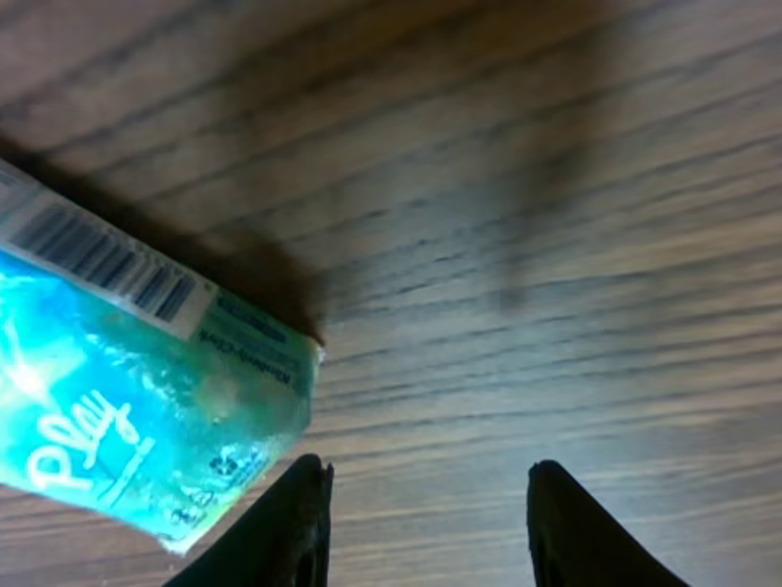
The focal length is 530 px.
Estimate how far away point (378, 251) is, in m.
0.10
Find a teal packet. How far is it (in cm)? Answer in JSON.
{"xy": [119, 383], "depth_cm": 8.3}
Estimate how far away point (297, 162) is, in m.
0.09
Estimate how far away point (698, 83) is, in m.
0.08
